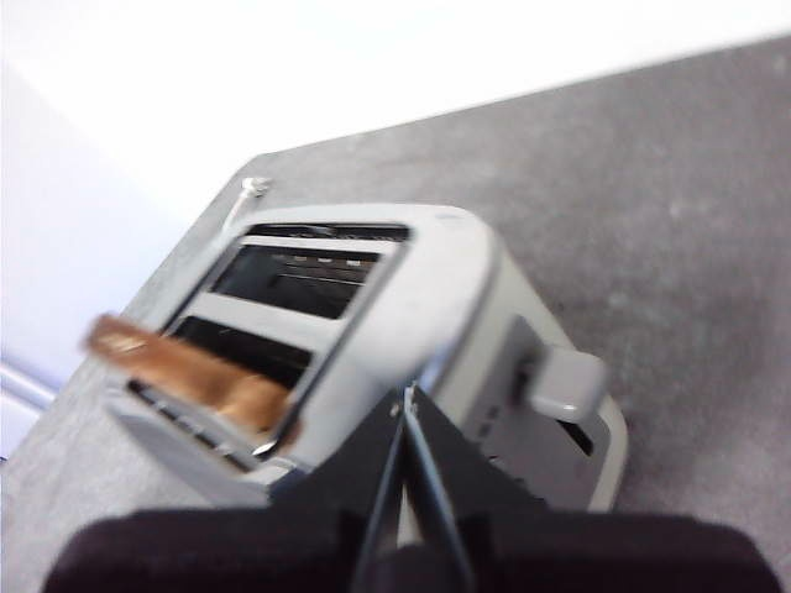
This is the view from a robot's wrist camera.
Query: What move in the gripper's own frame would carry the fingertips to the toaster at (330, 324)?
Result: 3.2 cm left, 2.4 cm down, 10.8 cm forward.
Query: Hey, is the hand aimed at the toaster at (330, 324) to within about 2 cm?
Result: No.
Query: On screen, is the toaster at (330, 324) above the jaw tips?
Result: Yes.
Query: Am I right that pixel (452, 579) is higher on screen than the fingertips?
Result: No.
